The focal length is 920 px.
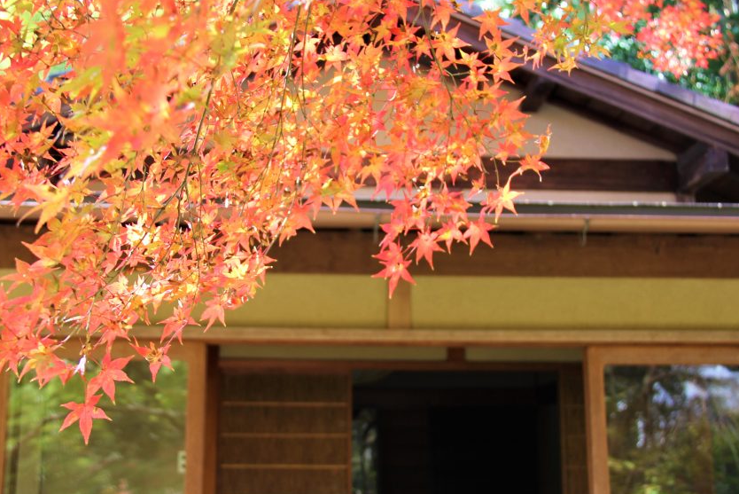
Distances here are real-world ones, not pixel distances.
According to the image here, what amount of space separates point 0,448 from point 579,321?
9.93 ft

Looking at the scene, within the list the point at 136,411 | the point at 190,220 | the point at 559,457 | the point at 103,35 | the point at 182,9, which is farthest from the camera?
the point at 559,457

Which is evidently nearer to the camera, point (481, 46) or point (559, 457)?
point (481, 46)

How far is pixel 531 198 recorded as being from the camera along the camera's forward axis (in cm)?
534

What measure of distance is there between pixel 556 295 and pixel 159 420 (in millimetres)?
2173

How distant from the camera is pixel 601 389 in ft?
16.0

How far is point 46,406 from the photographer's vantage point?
4.69 meters

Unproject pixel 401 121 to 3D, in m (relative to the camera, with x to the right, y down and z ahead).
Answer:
(0.10, -0.37, 2.73)

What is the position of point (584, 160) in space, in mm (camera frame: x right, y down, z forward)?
(1271, -514, 5499)

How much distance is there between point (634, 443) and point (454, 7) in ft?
10.0

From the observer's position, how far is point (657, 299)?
492 centimetres

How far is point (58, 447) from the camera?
15.4ft

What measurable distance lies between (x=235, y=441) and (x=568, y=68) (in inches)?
174

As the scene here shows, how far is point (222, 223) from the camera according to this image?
8.71 feet

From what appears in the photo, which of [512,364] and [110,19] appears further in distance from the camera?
[512,364]

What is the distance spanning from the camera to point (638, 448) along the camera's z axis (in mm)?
4950

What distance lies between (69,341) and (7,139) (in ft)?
8.93

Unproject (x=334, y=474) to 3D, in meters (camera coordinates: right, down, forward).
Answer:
(-0.24, 1.57, 6.33)

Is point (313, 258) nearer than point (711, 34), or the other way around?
point (313, 258)

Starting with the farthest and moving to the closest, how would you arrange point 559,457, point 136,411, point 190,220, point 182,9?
point 559,457 → point 136,411 → point 190,220 → point 182,9

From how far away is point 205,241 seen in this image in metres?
2.50

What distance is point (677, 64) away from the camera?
11510mm

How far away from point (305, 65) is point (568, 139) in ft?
10.4
